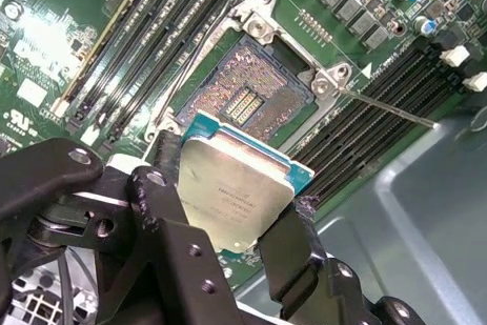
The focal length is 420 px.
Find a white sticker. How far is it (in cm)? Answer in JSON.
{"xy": [32, 93], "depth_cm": 22.8}
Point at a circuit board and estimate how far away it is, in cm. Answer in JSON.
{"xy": [72, 53], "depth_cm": 21.6}
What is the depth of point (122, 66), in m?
0.22
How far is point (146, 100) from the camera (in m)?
0.23
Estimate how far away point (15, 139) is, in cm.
24.4
